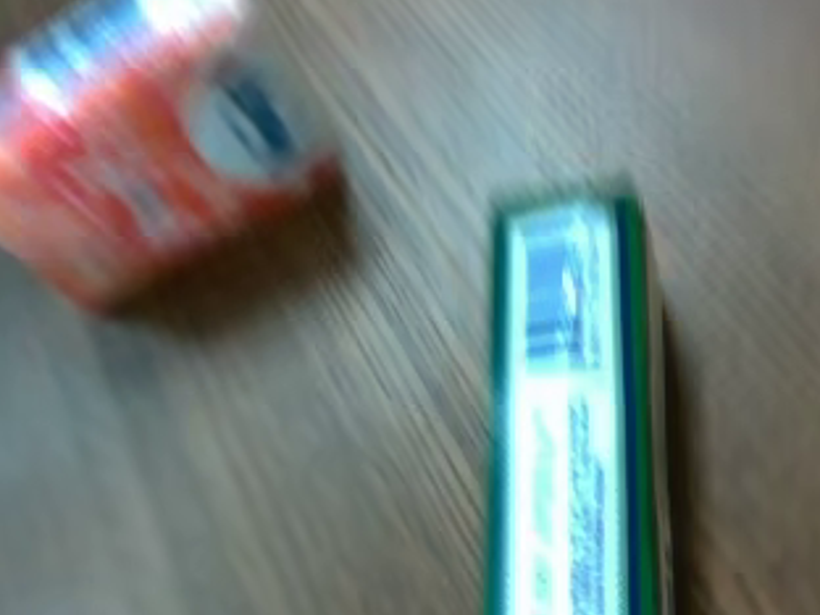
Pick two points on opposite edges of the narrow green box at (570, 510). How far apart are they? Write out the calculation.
True span ≈ 2.4 cm
Edges: (490, 507), (663, 514)
Apparent span = √((663 − 490)² + (514 − 507)²) = 173 px
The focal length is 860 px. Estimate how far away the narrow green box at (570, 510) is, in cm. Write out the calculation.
Depth = focal length × true span ÷ apparent span = 860 × 2.4 ÷ 173 = 11.9 cm
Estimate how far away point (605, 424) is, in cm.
12.4
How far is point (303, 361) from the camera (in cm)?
18.4
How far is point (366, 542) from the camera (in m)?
0.164
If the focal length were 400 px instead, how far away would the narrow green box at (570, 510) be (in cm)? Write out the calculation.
Depth = focal length × true span ÷ apparent span = 400 × 2.4 ÷ 173 = 5.5 cm
